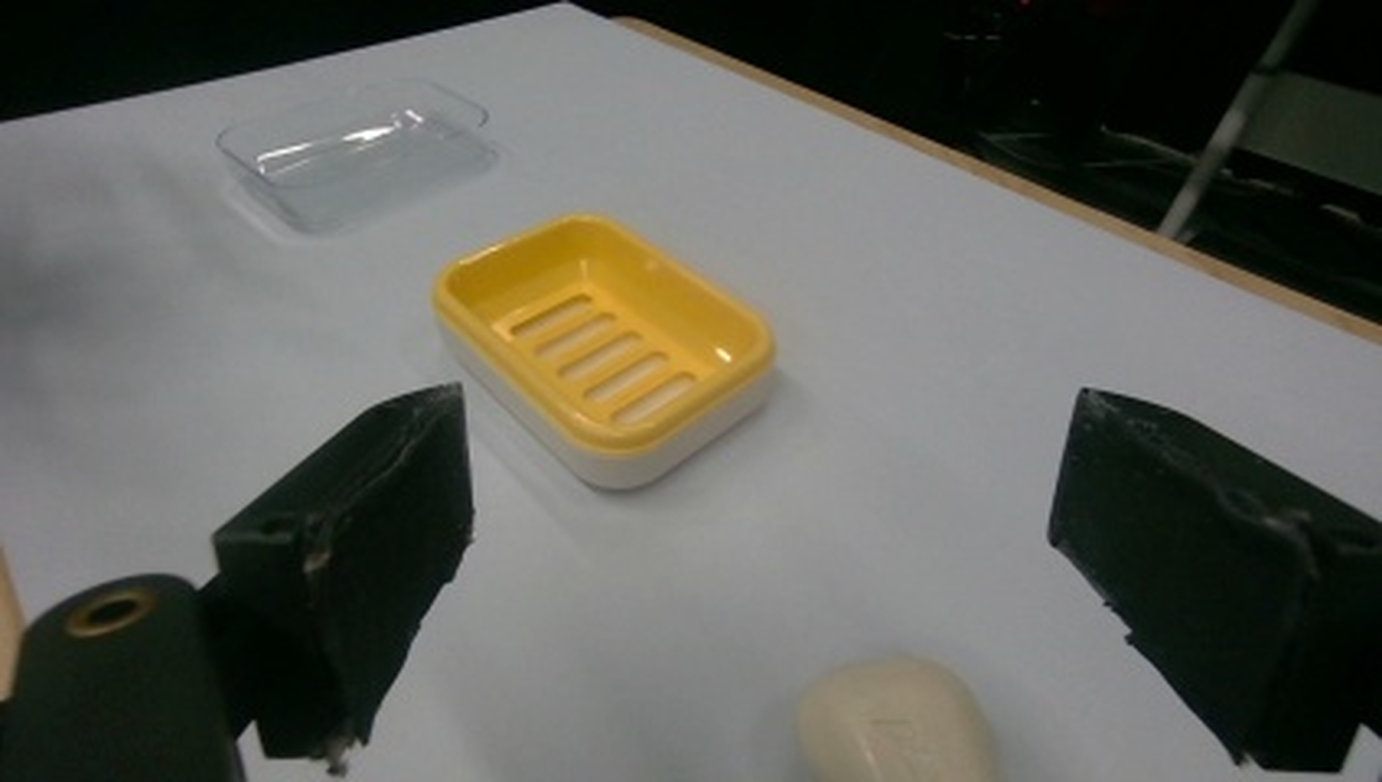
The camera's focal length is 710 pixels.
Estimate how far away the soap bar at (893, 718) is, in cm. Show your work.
Real span ≈ 4.9 cm
Edges: (796, 718), (985, 718)
Apparent span = 985 - 796 = 189 px
Distance from the camera = focal length · real span / apparent span = 710 · 4.9 / 189 = 18.4 cm
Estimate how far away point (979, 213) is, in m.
0.422
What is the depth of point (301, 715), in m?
0.063
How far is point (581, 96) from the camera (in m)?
0.516
